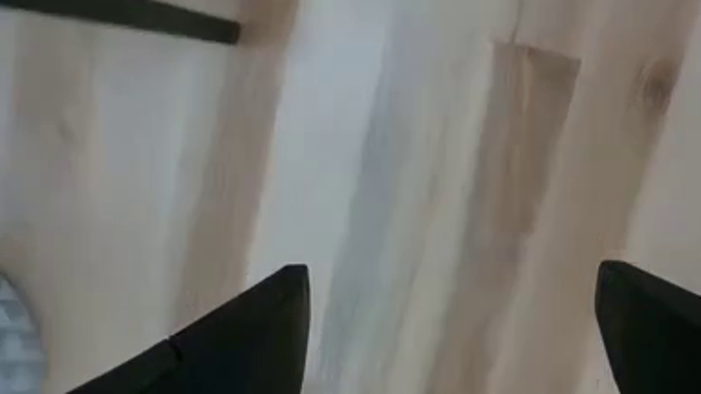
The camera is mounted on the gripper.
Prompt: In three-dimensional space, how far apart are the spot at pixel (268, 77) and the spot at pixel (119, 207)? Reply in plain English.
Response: Roughly 102 mm in a straight line.

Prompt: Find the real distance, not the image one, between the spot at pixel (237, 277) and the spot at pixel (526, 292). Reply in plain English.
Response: My estimate is 144 mm.

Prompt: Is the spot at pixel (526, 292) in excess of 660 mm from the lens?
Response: no

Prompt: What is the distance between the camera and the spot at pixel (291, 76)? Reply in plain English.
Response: I'd estimate 281 mm.

